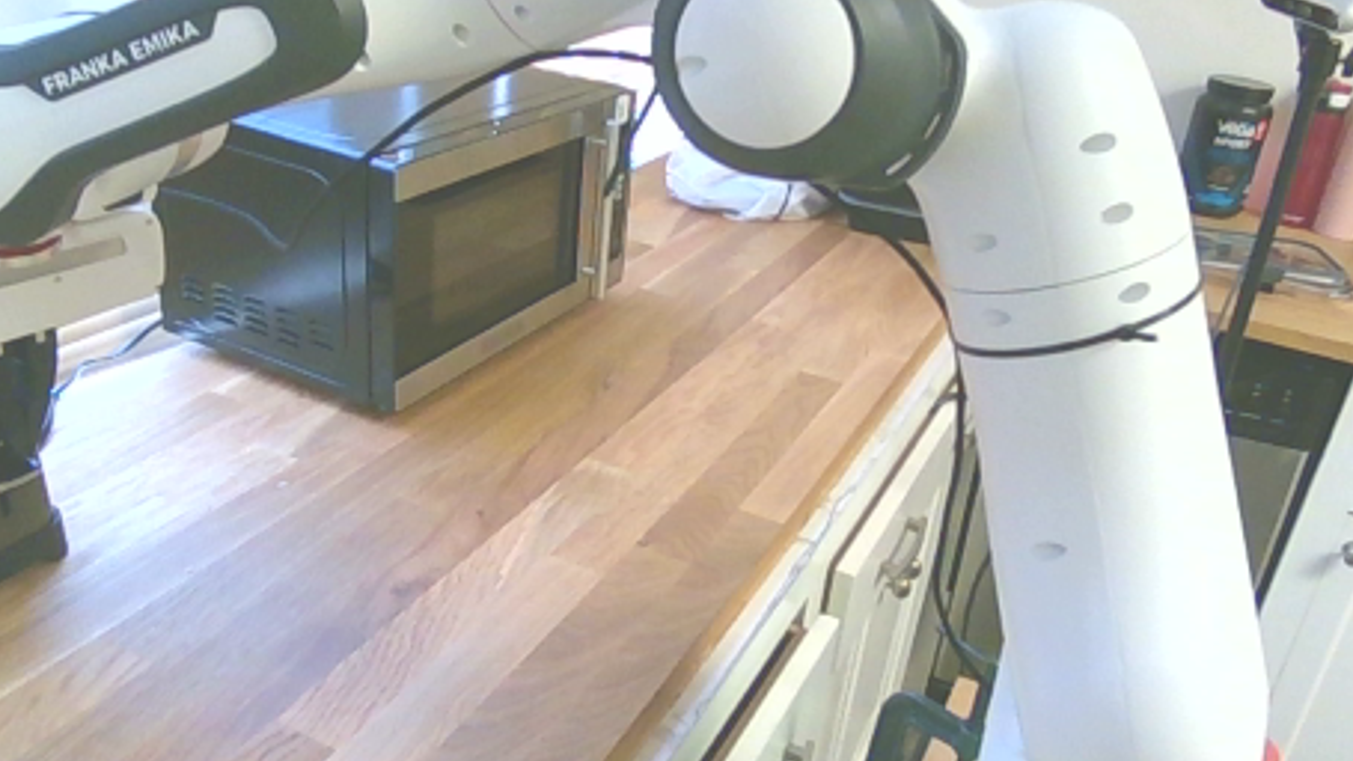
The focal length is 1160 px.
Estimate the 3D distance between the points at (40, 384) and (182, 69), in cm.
36.1
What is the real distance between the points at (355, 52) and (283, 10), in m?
0.033
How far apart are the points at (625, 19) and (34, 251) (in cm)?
41.2
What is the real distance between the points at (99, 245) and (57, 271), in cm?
3.2
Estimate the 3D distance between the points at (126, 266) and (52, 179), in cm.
25.2
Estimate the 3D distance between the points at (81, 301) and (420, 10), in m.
0.388
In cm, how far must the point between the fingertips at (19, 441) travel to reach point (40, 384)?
5.0
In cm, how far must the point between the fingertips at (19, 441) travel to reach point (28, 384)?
5.2
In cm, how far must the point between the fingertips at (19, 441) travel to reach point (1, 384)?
6.0
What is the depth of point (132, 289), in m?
0.782
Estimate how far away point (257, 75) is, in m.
0.500
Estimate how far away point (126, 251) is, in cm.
76.5
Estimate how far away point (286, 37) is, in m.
0.492
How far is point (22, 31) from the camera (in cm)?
56.9
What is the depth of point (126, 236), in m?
0.760
